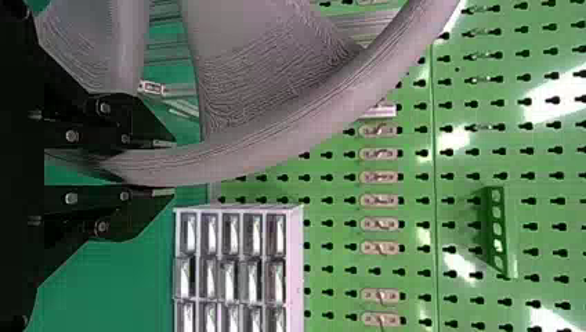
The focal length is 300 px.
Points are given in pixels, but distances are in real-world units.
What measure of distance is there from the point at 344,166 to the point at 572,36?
1.675ft

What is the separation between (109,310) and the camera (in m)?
0.41

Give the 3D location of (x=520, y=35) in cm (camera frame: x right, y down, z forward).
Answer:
(45.7, -27.0, 59.7)

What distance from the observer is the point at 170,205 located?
0.55 metres

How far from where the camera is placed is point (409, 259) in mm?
614

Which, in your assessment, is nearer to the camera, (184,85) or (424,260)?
(184,85)

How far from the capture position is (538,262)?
57.2 cm

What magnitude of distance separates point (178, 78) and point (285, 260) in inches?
15.96

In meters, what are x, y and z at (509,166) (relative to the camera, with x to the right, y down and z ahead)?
(0.429, -0.004, 0.590)

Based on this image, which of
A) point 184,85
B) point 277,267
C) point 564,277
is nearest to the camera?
point 184,85

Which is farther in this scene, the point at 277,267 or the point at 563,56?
the point at 563,56

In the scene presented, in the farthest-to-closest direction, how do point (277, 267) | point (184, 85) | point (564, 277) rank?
point (564, 277) > point (277, 267) > point (184, 85)

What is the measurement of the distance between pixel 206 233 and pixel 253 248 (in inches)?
3.81

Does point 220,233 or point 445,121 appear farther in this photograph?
point 445,121

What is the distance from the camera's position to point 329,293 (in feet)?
2.15

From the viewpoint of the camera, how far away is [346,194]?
646 millimetres

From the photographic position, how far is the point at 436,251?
0.61 meters

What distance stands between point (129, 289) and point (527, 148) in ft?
2.49

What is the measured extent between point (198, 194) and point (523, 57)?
2.398 ft

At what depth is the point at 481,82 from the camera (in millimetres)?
607

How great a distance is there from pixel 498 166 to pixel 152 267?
0.68m

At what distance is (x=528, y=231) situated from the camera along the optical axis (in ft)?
1.89

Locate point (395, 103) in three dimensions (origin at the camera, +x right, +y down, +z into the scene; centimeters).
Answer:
(21.6, -14.0, 63.6)
